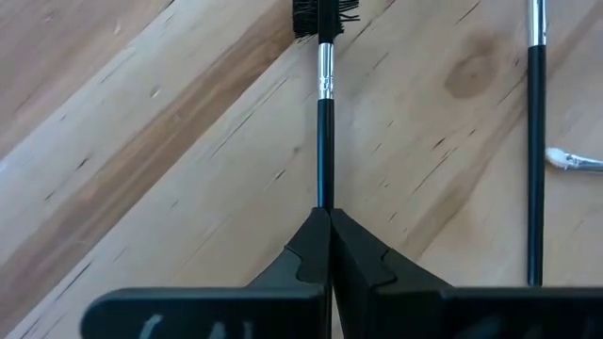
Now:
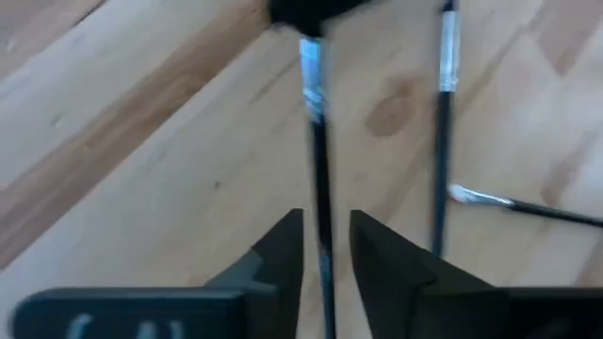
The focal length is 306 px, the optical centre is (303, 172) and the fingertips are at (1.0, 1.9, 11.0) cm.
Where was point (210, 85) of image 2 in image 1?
[286, 53]
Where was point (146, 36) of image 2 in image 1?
[227, 10]
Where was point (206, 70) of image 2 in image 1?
[282, 40]
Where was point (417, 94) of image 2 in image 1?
[501, 51]
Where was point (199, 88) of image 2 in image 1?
[277, 56]
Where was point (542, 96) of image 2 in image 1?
out of view
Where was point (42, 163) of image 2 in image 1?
[142, 132]
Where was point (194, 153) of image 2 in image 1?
[273, 120]
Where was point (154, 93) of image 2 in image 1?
[236, 63]
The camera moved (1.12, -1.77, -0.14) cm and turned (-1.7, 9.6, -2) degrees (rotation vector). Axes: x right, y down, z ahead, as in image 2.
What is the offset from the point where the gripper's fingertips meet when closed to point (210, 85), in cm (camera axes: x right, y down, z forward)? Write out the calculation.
Match in image 1: (286, 53)
Lens distortion: small
Without the rotation = (286, 53) rotated by (1.7, -9.6, 2) degrees = (238, 38)
Parallax in y = 38 - 85 = -47 px
Pixels from centre = 38 - 172 = -134 px
Depth = (focal length * move down - pixels from centre * move ahead) / parallax = (306 * (-1.77) - (-134) * (-0.14)) / (-47) = (-541.62 - 18.76) / (-47) = -560.38 / (-47) = 11.9 cm
Right of the camera = (x - centre x) * depth / focal length = (210 - 303) * 11.9 / 306 = -3.6 cm
Down from the camera = (y - centre y) * depth / focal length = (85 - 172) * 11.9 / 306 = -3.4 cm
From the fingertips = (right, down, depth) - fingertips = (-3.6, -3.4, 11.9) - (1.0, 1.9, 11.0) = (-4.6, -5.3, 0.9) cm
If I closed now, would that point be between the fingertips? no
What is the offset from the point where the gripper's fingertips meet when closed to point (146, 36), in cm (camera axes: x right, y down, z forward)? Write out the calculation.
Match in image 1: (227, 10)
Lens distortion: small
Without the rotation = (227, 10) rotated by (1.7, -9.6, 2) degrees = (174, -15)
Parallax in y = -15 - 36 = -51 px
Pixels from centre = -15 - 172 = -187 px
Depth = (focal length * move down - pixels from centre * move ahead) / parallax = (306 * (-1.77) - (-187) * (-0.14)) / (-51) = (-541.62 - 26.18) / (-51) = -567.8 / (-51) = 11.1 cm
Right of the camera = (x - centre x) * depth / focal length = (146 - 303) * 11.1 / 306 = -5.7 cm
Down from the camera = (y - centre y) * depth / focal length = (36 - 172) * 11.1 / 306 = -4.9 cm
From the fingertips = (right, down, depth) - fingertips = (-5.7, -4.9, 11.1) - (1.0, 1.9, 11.0) = (-6.7, -6.8, 0.1) cm
If I closed now, would that point be between the fingertips? no
